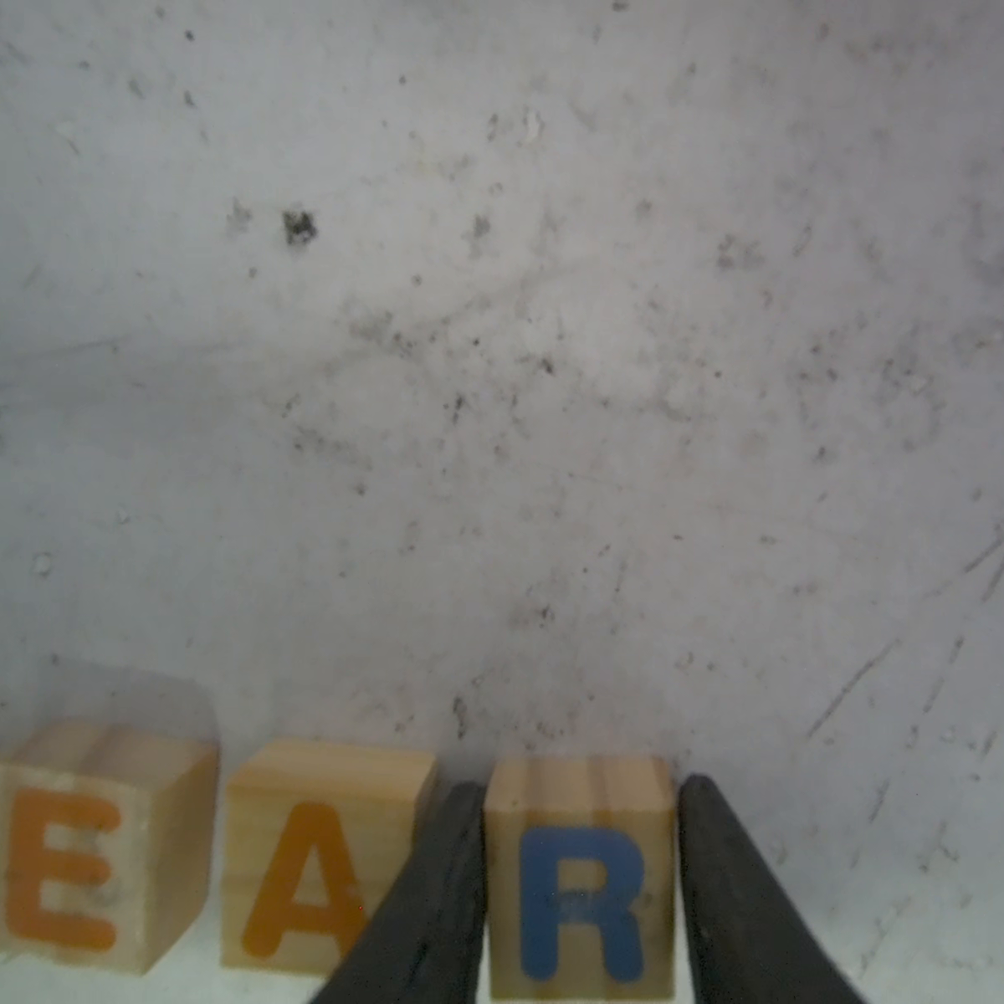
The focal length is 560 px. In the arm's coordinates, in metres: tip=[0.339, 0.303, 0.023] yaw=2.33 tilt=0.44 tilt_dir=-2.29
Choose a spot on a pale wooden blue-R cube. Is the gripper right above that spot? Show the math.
Pale wooden blue-R cube: at (580, 905)
Where the gripper would land: (580, 811)
Gap right in the picture ≈ 0.001 m
Gap up in the picture ≈ -0.006 m
Picture right, in the arm's axes = (cos(yaw), sin(yaw)) = (cos(2.33), sin(2.33)) = (-0.688, 0.725)
Picture up, in the arm's axes = (-sin(yaw), cos(yaw)) = (-0.725, -0.688)
Move = gap right * picture right + gap up * picture up = 0.001 * (-0.688, 0.725) + (-0.006) * (-0.725, -0.688) = (0.004, 0.005) m
New position = tip + move = (0.339, 0.303) + (0.004, 0.005) = (0.343, 0.308) m
Length of the move = sqrt(0.004^2 + 0.005^2) = 0.006 m
Lined up (within 0.02 m)? 0.006 < 0.02, so yes
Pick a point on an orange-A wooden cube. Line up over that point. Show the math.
Orange-A wooden cube: at (314, 871)
Where the gripper would land: (580, 811)
Gap right in the picture ≈ -0.042 m
Gap up in the picture ≈ -0.007 m
Picture right, in the arm's axes = (cos(yaw), sin(yaw)) = (cos(2.33), sin(2.33)) = (-0.688, 0.725)
Picture up, in the arm's axes = (-sin(yaw), cos(yaw)) = (-0.725, -0.688)
Move = gap right * picture right + gap up * picture up = -0.042 * (-0.688, 0.725) + (-0.007) * (-0.725, -0.688) = (0.034, -0.026) m
New position = tip + move = (0.339, 0.303) + (0.034, -0.026) = (0.373, 0.277) m
Length of the move = sqrt(0.034^2 + (-0.026)^2) = 0.043 m
Lined up before the move (within 0.02 m)? 0.043 >= 0.02, so no
